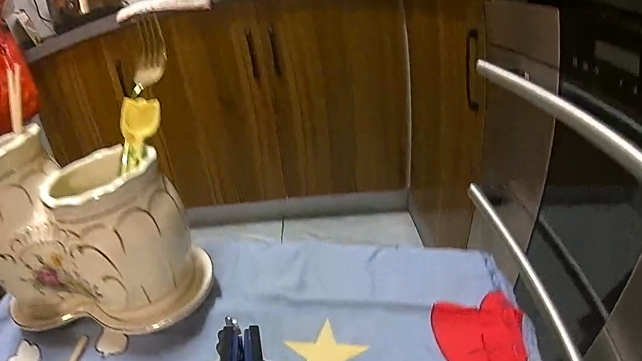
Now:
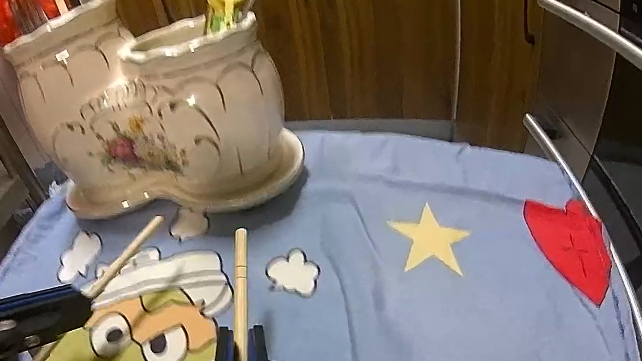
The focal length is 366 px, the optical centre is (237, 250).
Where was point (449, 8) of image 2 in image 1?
[399, 77]
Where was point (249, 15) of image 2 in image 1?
[149, 153]
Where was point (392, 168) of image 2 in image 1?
[298, 283]
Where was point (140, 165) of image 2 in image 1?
[66, 289]
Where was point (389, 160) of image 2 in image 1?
[297, 275]
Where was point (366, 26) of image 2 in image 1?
[317, 103]
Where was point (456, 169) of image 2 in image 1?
[364, 277]
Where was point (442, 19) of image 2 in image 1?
[392, 89]
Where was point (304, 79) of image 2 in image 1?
[259, 159]
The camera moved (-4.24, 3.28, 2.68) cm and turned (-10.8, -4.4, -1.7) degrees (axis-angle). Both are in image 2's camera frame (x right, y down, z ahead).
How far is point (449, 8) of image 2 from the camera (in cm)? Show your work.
Same point in image 1: (399, 77)
Lens distortion: too large to triangulate
Estimated depth ≈ 71.6 cm
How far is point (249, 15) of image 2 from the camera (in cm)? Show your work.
Same point in image 1: (149, 153)
Lens distortion: too large to triangulate
Estimated depth ≈ 17.8 cm
